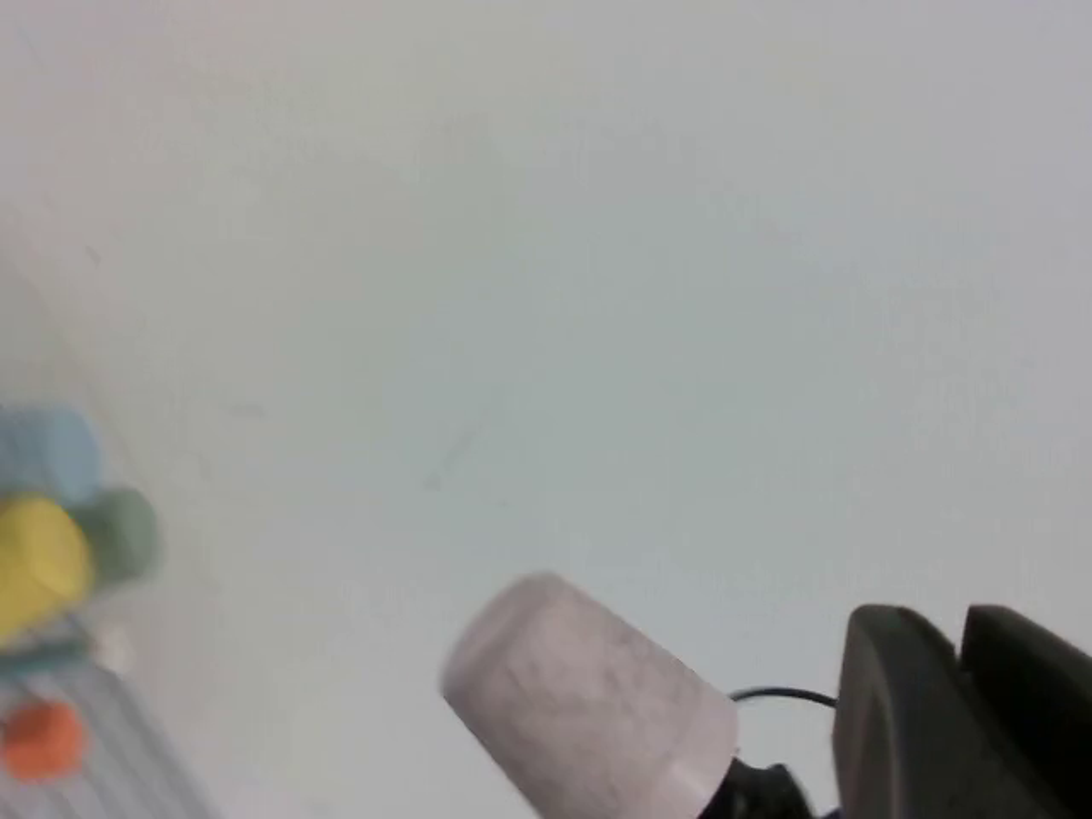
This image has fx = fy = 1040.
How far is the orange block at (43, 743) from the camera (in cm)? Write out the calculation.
Actual size ≈ 4.9 cm
Edge pixels: (43, 702), (43, 778)
Apparent size = 778 − 702 = 76 px
Distance from the camera = focal length × actual size ÷ apparent size = 1040 × 4.9 ÷ 76 = 67.1 cm
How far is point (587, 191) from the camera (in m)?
0.594
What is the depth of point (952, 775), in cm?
8.0
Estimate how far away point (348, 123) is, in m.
0.588
